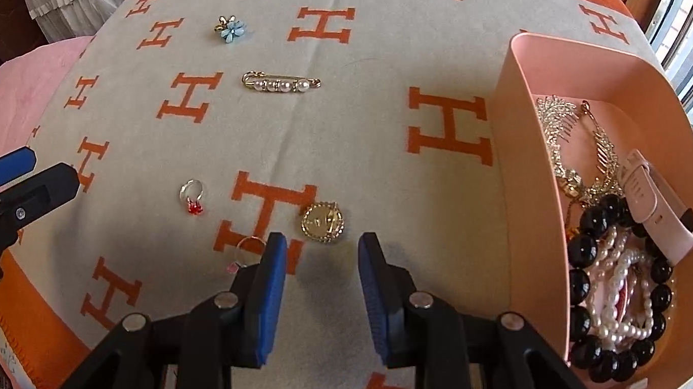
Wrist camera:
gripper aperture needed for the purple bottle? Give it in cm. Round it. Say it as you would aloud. Not in view
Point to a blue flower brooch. (228, 29)
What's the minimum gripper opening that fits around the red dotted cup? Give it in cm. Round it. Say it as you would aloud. No red dotted cup in this image
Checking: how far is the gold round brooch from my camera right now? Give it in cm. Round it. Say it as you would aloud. Fourteen centimetres
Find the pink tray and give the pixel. (513, 135)
